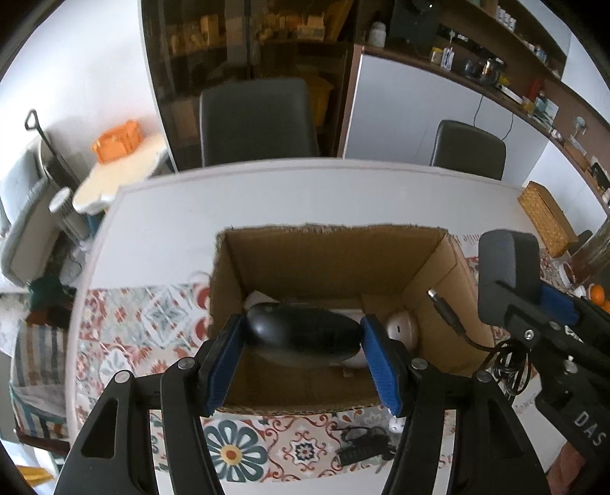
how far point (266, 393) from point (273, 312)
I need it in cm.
20.6 cm
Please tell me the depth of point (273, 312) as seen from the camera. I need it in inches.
4.0 in
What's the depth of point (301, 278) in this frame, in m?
0.261 m
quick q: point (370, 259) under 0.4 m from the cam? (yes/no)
Yes
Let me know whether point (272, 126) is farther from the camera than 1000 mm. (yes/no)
No
